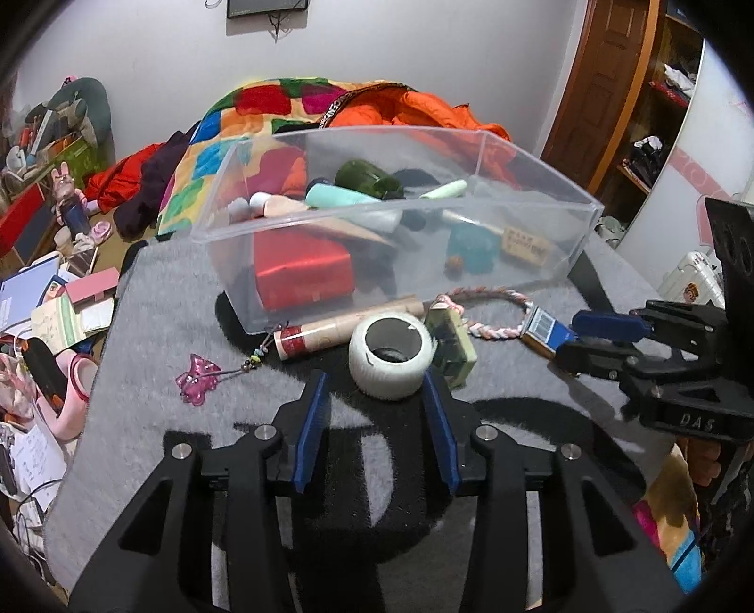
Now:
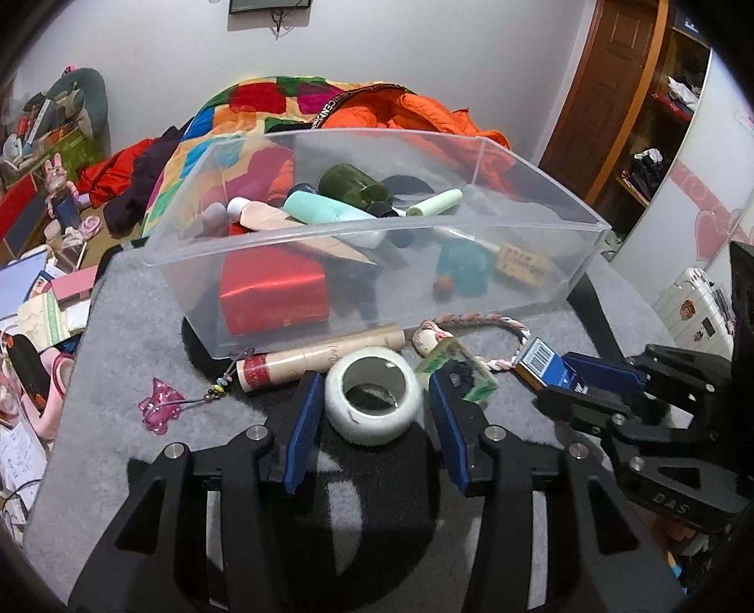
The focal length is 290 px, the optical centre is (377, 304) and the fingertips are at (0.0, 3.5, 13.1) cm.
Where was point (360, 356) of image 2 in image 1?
[384, 316]
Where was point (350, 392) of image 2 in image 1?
[375, 351]
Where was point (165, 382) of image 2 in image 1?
[203, 357]
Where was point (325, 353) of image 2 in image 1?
[353, 322]
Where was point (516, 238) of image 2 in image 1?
[518, 221]
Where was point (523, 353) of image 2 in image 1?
[528, 322]
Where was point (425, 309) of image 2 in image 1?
[439, 284]
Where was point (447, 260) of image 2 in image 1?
[456, 242]
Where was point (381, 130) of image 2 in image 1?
[386, 127]
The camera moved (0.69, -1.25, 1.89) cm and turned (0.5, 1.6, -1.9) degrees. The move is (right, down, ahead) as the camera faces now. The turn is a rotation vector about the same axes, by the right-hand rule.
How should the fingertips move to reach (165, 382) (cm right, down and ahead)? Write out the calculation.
In image 1: (203, 357)
Lens distortion: too large to triangulate
Estimated depth ≈ 11.9 cm
Right of the camera ≈ -11.2 cm
Down from the camera ≈ 4.1 cm
From the fingertips = (right, down, depth) - fingertips = (-11.2, 4.1, 11.9) - (0.0, 3.5, 13.1) = (-11.2, 0.6, -1.2) cm
Between the fingers? no
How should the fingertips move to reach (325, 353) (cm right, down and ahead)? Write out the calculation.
In image 1: (353, 322)
Lens distortion: small
Without the rotation = (353, 322) rotated by (-0.5, -1.6, 1.9) degrees = (344, 324)
Disparity in y = 324 - 353 = -29 px
Pixels from centre = 324 - 304 = 20 px
Depth = (focal length · move down - pixels from centre · move ahead) / disparity = (290 · (-1.25) - 20 · 1.89) / (-29) = (-362.5 - 37.8) / (-29) = -400.3 / (-29) = 13.8 cm
Right of the camera = (x - centre x) · depth / focal length = (325 - 377) · 13.8 / 290 = -2.5 cm
Down from the camera = (y - centre y) · depth / focal length = (353 - 304) · 13.8 / 290 = 2.3 cm
From the fingertips = (right, down, depth) - fingertips = (-2.5, 2.3, 13.8) - (0.0, 3.5, 13.1) = (-2.5, -1.2, 0.7) cm
Between the fingers? maybe
